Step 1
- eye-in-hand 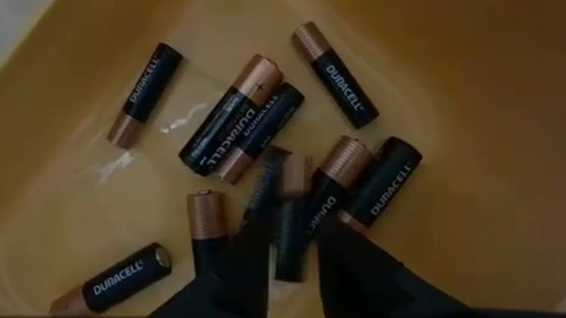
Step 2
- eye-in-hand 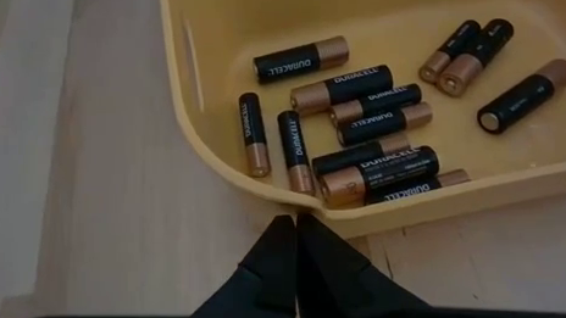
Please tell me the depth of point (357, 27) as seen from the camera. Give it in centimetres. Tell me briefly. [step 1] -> The camera is separated from point (357, 27) by 15.2 centimeters.
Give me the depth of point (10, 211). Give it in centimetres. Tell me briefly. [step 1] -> The camera sees point (10, 211) at a depth of 15.4 centimeters.
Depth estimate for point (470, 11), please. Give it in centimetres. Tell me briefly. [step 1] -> Point (470, 11) appears at a camera distance of 11.2 centimeters.
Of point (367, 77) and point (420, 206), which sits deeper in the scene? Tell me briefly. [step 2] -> Between point (420, 206) and point (367, 77), the one that lies farther from the camera is point (367, 77).
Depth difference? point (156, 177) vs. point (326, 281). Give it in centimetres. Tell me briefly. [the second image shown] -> The depth of point (156, 177) exceeds that of point (326, 281) by 11.7 centimeters.
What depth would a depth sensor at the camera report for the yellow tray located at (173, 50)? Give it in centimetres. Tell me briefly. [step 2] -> The depth of the yellow tray located at (173, 50) is 12.1 centimeters.
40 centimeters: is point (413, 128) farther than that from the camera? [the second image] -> no
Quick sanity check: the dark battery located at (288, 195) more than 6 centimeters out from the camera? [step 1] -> yes
